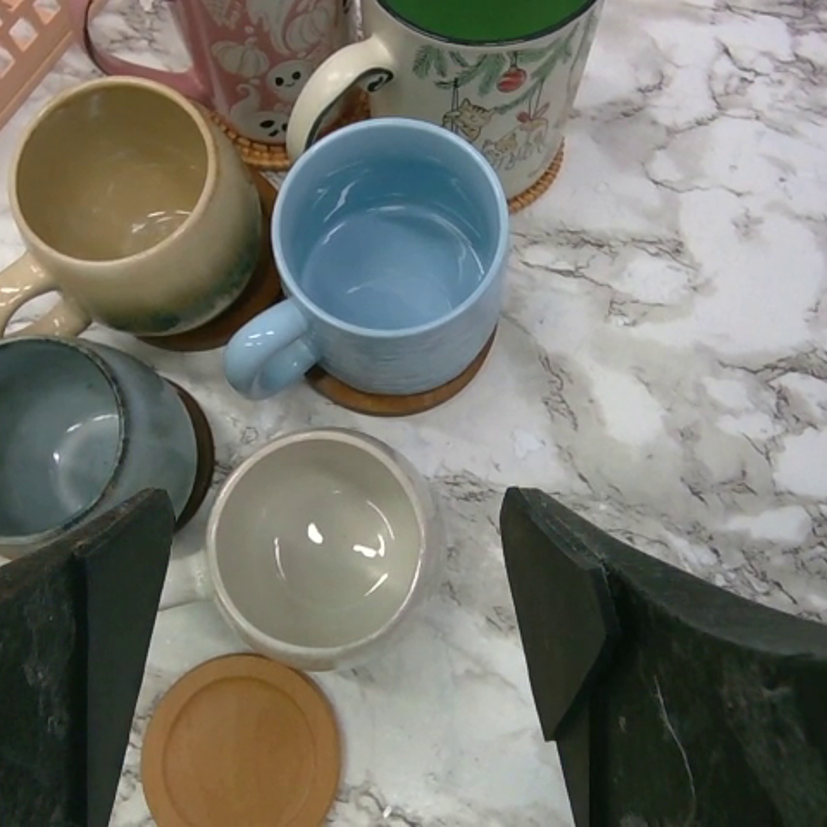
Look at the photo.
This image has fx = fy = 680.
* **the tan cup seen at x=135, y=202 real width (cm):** 9.8
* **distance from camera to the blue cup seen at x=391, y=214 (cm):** 33.1
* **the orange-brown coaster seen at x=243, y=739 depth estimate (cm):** 30.4
